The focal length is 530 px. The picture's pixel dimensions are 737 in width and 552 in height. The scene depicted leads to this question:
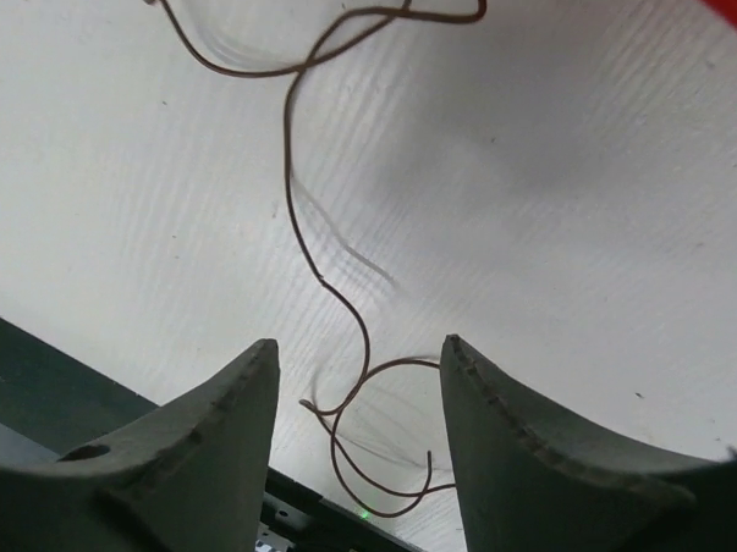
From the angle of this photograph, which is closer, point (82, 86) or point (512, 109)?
point (512, 109)

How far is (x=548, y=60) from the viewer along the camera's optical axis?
0.467ft

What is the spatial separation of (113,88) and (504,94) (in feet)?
0.441

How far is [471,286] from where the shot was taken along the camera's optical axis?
193 mm

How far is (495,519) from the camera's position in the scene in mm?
91

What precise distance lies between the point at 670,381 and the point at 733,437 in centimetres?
3.8

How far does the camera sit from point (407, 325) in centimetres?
21.3

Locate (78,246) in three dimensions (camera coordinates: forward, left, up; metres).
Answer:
(0.238, 0.134, 0.014)

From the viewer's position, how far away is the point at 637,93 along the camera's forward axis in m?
0.141

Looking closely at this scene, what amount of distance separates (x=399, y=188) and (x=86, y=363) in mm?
225

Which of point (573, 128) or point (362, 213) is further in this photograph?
point (362, 213)

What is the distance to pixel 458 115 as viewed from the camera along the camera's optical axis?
0.517 ft

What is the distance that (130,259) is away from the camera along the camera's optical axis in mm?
235

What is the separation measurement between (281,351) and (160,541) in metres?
0.182

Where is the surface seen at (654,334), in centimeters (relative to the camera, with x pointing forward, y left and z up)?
(18.4, -10.0, -2.0)

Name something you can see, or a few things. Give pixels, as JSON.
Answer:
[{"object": "dark cable", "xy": [289, 194]}]

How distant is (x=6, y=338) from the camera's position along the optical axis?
306mm
